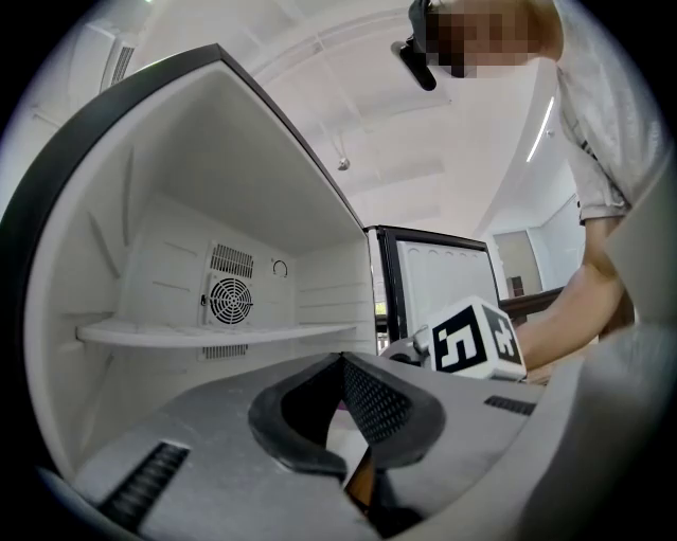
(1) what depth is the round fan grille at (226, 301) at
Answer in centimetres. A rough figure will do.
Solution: It's roughly 24 cm from the lens.
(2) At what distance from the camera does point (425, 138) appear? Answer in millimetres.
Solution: Somewhere near 1654 mm.
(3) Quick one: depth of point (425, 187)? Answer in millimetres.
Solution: Approximately 2449 mm.
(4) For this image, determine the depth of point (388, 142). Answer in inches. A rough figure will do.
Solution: About 71 in.
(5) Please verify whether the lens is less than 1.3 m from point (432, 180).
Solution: No.
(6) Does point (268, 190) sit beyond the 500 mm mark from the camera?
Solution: No.
